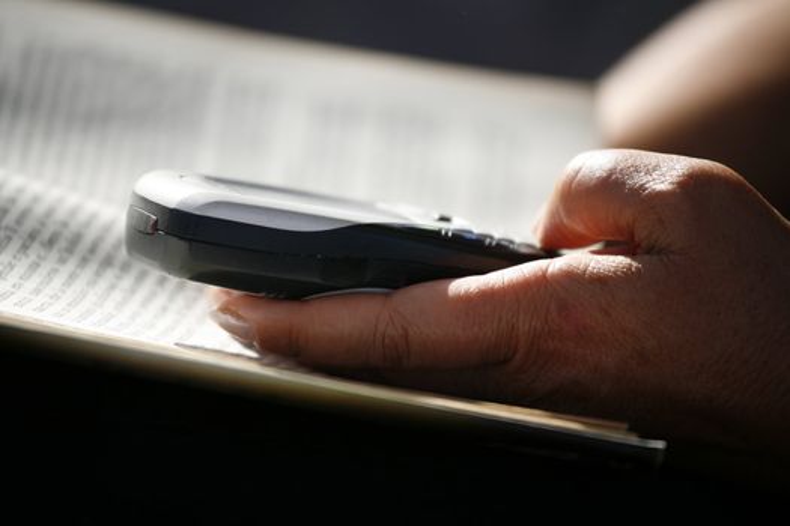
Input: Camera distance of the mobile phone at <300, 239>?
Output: Maybe 30.1 cm.
